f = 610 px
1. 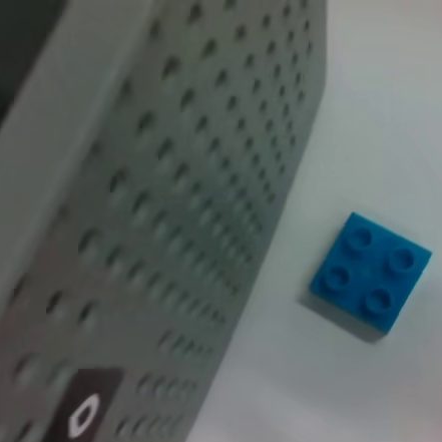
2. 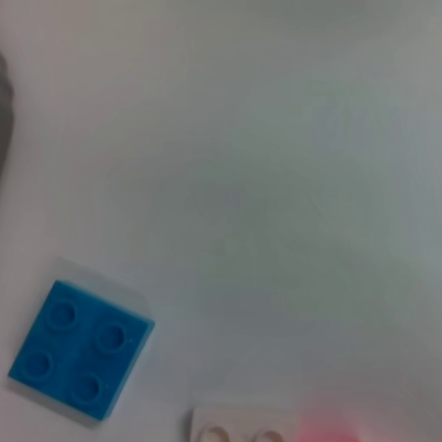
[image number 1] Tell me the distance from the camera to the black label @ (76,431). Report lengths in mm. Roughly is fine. 114 millimetres
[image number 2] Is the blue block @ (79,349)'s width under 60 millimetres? Yes
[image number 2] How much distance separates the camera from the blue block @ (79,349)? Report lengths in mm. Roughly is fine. 179 millimetres
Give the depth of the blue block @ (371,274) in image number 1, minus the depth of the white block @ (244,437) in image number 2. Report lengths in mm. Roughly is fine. 28 millimetres
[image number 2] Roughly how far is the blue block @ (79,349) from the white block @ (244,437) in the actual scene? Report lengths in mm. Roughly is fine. 55 millimetres
